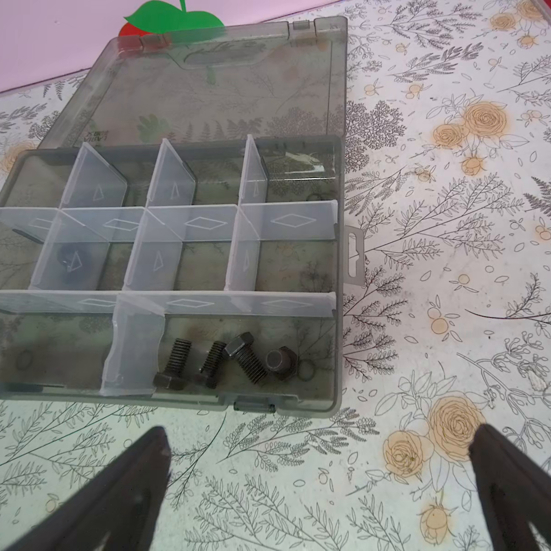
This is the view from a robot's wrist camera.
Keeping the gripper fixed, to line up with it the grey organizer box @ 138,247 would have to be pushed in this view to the right.
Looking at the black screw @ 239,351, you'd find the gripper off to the right in this shot.
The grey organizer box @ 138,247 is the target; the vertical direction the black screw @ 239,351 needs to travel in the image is up.
